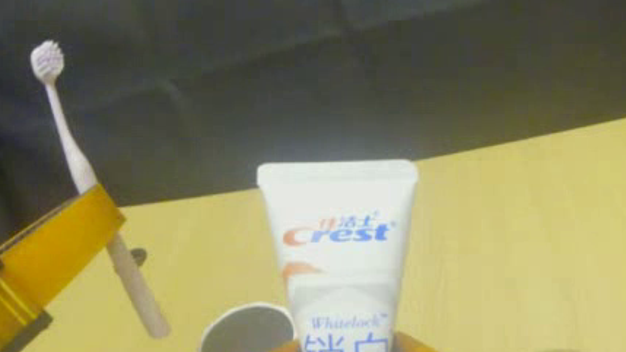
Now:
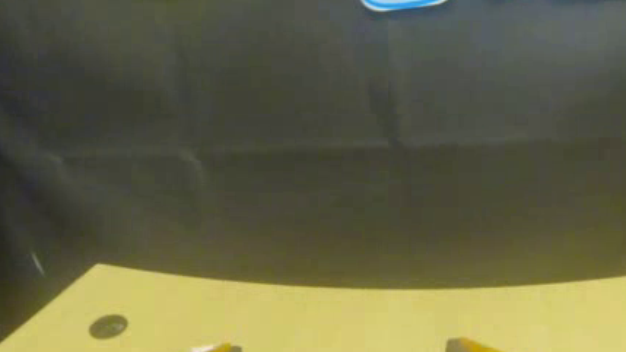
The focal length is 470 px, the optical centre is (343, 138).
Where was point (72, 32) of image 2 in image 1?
[36, 2]
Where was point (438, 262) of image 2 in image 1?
[420, 139]
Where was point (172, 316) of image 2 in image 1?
[185, 237]
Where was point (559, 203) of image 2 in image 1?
[519, 64]
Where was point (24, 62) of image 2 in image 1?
out of view
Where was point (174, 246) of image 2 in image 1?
[178, 175]
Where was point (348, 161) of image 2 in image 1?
[312, 58]
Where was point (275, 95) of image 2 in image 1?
[231, 12]
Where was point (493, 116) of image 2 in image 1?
out of view
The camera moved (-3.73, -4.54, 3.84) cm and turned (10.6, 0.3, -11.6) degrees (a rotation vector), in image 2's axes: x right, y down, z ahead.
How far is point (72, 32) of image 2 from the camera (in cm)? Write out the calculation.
In image 1: (36, 2)
Lens distortion: too large to triangulate
Depth ≈ 66.0 cm
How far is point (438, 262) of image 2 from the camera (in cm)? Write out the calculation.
In image 1: (420, 139)
Lens distortion: too large to triangulate
Depth ≈ 60.7 cm
